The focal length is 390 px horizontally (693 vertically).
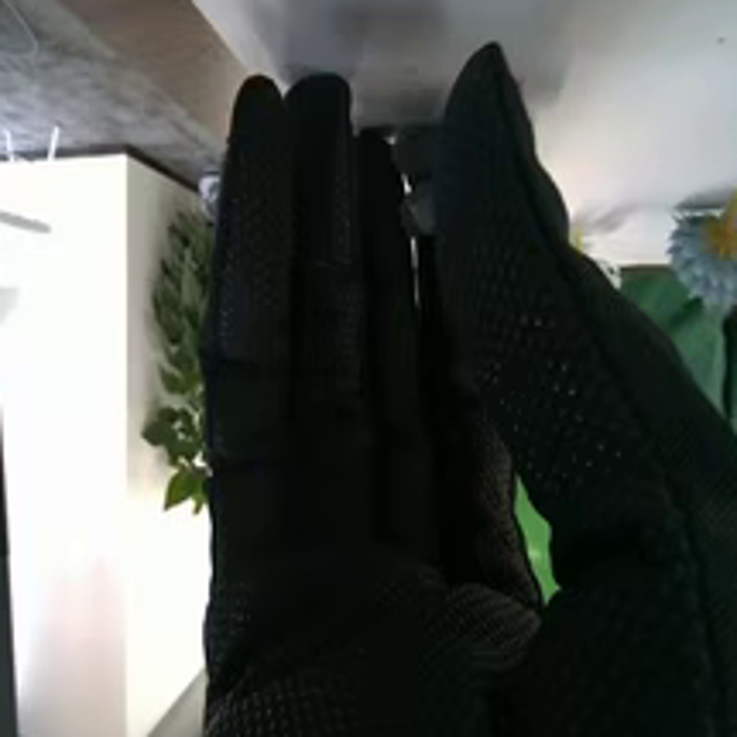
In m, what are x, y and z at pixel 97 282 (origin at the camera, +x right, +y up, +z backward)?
(-1.612, 0.287, -2.272)

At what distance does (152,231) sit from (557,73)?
2768 mm

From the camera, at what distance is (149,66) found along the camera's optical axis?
0.10 meters

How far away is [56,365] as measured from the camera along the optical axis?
229.5 centimetres

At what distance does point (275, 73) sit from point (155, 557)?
2840mm

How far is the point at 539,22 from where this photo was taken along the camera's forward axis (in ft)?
0.28

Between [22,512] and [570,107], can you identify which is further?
[22,512]

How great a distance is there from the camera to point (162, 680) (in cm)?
255.9

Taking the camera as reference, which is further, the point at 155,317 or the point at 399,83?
the point at 155,317

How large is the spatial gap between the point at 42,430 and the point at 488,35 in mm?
2992

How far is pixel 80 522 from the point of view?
229.1 cm

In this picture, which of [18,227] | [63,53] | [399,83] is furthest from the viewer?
[18,227]

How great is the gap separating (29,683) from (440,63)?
3246 mm

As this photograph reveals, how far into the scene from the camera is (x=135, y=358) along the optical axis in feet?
7.64

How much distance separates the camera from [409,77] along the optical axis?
102mm

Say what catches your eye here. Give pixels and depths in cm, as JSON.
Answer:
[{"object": "blue flower", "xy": [718, 251], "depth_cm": 17.3}]

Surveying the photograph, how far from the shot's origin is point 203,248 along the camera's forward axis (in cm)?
259.7

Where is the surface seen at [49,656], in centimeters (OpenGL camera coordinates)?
(-192.2, -97.6, -231.5)
